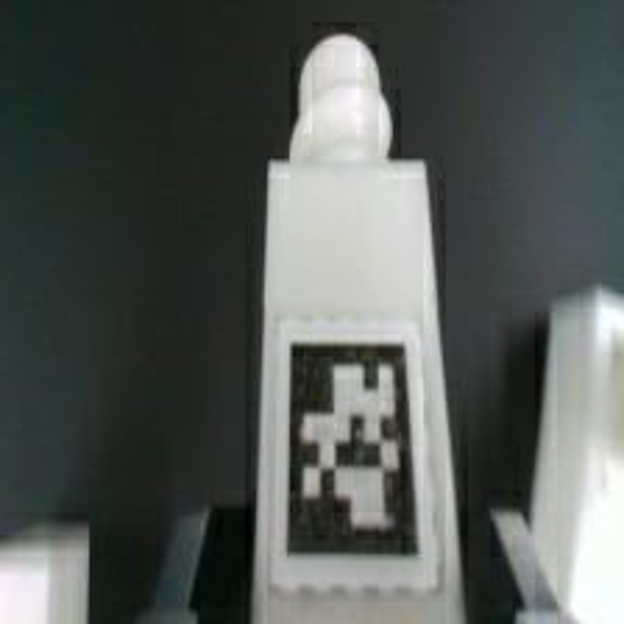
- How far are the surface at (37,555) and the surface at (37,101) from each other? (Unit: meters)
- roughly 0.111 metres
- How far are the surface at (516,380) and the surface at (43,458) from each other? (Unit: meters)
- roughly 0.202 metres
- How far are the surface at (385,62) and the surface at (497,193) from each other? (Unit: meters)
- roughly 0.060 metres
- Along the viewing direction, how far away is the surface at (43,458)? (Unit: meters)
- roughly 0.185 metres
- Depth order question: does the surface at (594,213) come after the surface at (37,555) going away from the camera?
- yep
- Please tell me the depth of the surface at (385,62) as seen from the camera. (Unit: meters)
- roughly 0.201 metres
